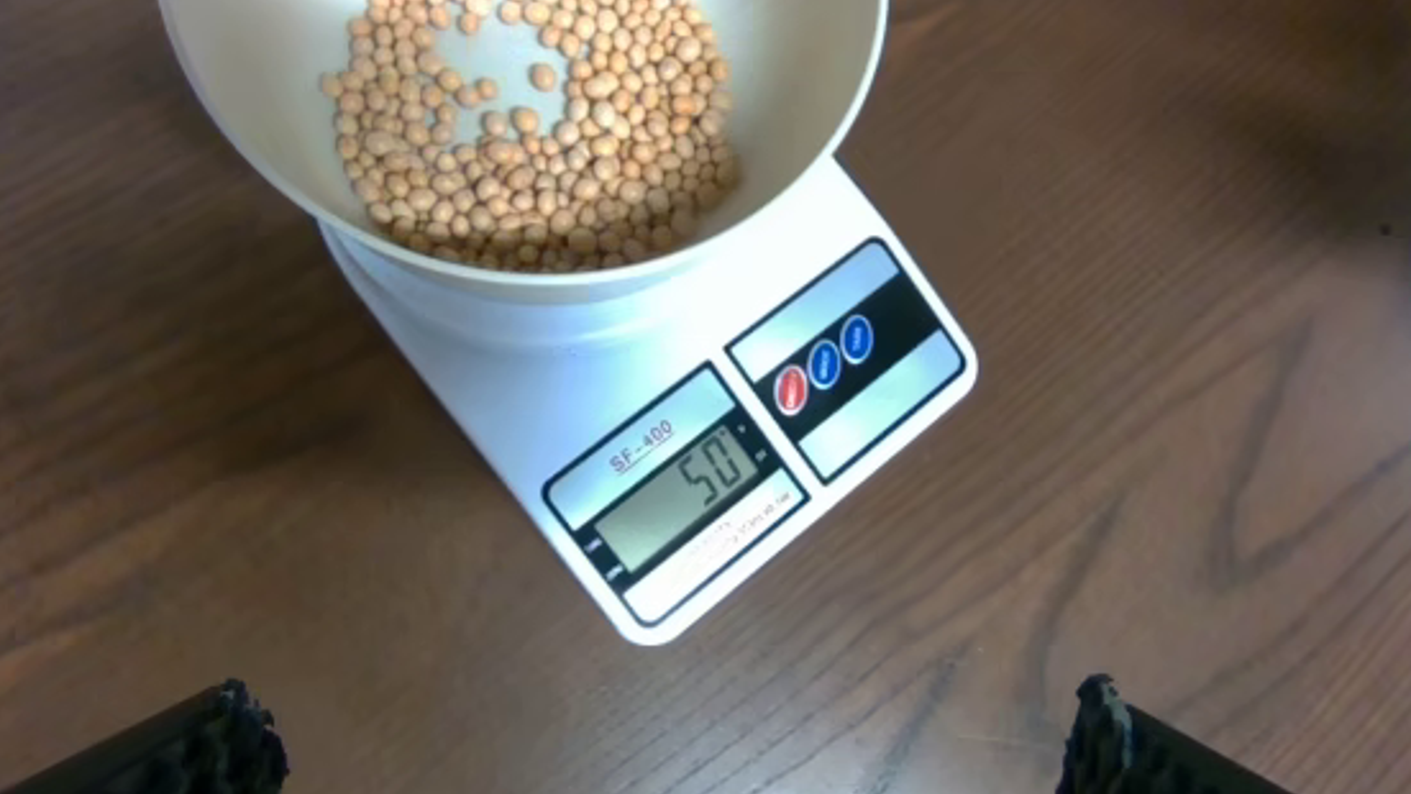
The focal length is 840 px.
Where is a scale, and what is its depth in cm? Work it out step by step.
Position in the image: (685, 411)
Edge pixels: (479, 447), (840, 170)
Apparent span = √((840 - 479)² + (447 - 170)²) = 455 px
True span ≈ 15.0 cm
Distance from the camera = focal length × true span / apparent span = 840 × 15.0 / 455 = 27.7 cm
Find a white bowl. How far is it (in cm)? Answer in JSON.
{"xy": [257, 39], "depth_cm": 20.7}
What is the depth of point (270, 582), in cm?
25.4
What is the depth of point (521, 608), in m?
0.263
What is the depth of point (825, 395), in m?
0.271
